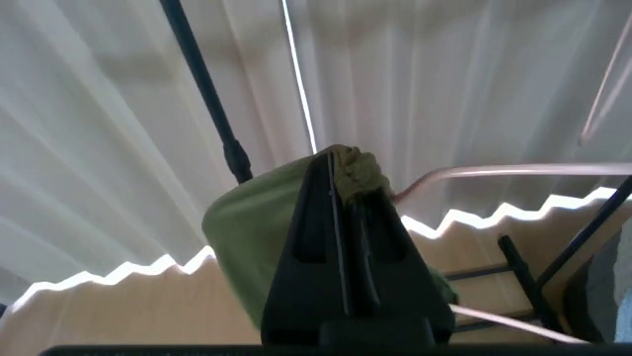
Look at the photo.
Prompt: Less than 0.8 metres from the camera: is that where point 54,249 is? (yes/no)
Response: no

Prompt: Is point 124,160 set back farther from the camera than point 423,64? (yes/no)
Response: yes

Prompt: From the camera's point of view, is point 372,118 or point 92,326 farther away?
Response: point 92,326

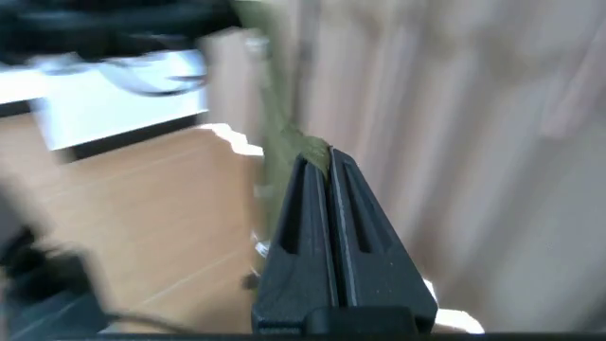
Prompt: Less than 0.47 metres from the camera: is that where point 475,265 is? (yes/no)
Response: no

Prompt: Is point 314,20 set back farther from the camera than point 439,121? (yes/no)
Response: yes

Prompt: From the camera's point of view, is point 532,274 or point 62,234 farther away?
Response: point 62,234

